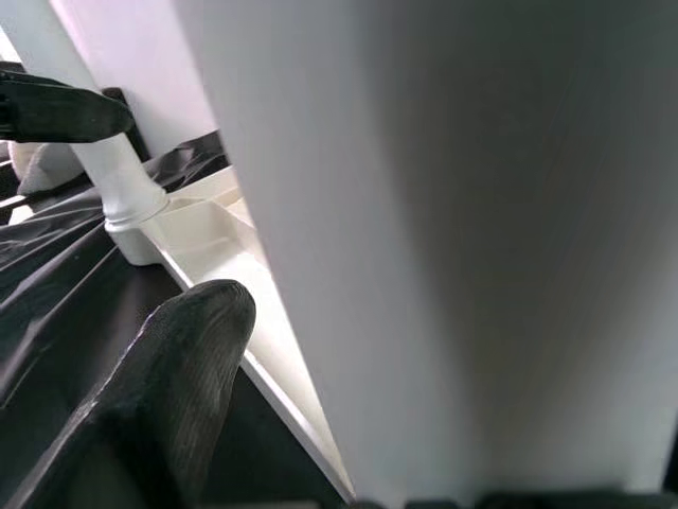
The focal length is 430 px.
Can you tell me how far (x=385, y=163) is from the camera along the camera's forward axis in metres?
0.061

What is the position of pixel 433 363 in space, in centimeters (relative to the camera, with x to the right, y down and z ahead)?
(1.7, 2.1, 7.8)

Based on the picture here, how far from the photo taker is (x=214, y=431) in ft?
0.250

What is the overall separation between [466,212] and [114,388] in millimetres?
55

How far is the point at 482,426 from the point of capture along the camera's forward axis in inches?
3.24

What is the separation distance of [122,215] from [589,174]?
0.400 meters

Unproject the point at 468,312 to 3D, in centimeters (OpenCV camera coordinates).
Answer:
(2.0, 1.0, 6.6)

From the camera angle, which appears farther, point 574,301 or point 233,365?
point 233,365

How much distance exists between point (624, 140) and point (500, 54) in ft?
0.066

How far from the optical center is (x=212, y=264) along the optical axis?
38.5 cm

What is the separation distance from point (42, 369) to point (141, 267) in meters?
0.135

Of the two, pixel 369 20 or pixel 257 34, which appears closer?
pixel 369 20

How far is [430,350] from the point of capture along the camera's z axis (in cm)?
7.6

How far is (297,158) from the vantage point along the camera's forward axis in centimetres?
7.1

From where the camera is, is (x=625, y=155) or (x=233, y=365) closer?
(x=625, y=155)

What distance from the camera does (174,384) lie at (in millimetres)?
64

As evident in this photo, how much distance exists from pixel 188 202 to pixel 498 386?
0.401 meters

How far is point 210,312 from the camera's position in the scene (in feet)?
0.257

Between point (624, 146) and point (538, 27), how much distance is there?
20 mm

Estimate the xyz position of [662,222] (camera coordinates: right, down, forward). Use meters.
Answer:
(0.039, -0.003, 0.051)

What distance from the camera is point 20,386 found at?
0.975ft
